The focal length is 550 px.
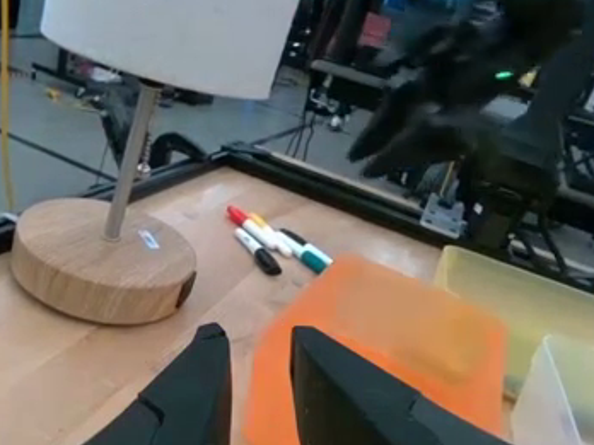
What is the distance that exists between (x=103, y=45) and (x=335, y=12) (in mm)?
1047

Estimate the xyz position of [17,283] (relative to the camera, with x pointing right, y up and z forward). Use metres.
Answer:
(-0.207, -0.045, 0.381)

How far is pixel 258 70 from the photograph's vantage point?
1.147ft

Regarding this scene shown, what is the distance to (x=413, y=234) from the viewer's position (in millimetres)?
763

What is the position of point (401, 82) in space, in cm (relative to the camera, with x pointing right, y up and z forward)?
(8.9, 12.3, 51.5)

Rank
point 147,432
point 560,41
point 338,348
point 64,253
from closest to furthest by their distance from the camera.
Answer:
point 147,432
point 338,348
point 64,253
point 560,41

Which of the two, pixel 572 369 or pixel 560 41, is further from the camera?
pixel 560 41

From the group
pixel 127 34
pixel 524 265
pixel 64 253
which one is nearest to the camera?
pixel 127 34

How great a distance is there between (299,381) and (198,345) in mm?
18

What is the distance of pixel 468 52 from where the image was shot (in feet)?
1.555

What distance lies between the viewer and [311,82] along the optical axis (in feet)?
4.175

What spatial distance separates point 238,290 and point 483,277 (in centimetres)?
23.1

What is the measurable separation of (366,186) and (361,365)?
793 millimetres

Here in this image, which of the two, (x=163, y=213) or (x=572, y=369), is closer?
(x=572, y=369)

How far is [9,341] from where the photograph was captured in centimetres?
32.4

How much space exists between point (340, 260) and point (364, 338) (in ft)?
0.217

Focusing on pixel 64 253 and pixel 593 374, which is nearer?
pixel 64 253

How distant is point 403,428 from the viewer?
0.067 meters

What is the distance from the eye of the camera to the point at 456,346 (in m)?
0.427

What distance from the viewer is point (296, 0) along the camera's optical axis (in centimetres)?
35.1

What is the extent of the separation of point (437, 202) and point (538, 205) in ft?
0.485

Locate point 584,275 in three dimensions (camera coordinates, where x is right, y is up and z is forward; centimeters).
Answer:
(35.9, -6.9, 76.4)

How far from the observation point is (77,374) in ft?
1.051
